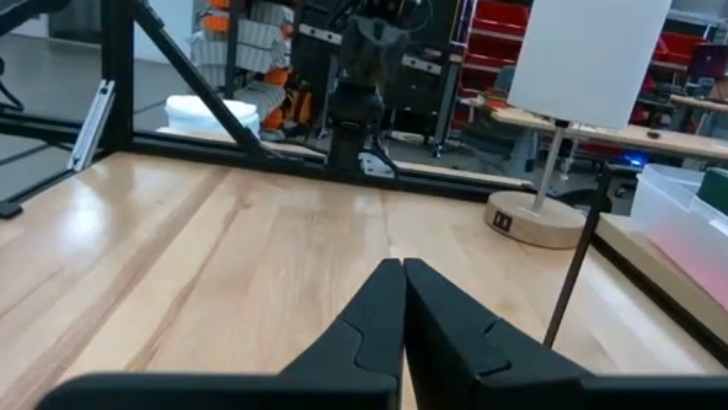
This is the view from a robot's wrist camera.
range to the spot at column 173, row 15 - 510.9cm
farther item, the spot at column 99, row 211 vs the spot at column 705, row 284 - the spot at column 99, row 211
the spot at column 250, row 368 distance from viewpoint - 33.3cm
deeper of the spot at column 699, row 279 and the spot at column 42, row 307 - the spot at column 42, row 307
